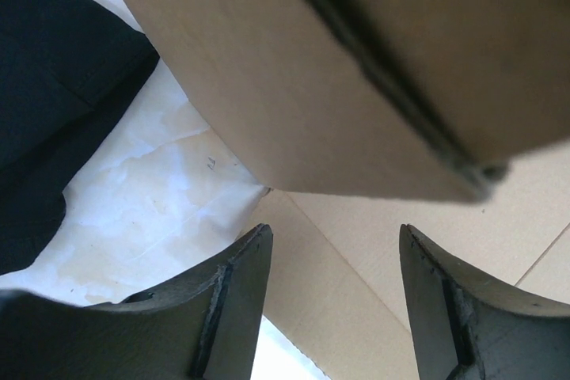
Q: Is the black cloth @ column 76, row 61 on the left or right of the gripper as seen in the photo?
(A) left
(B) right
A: (A)
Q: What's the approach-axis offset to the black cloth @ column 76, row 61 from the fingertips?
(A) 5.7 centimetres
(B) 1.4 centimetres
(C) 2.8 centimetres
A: (A)
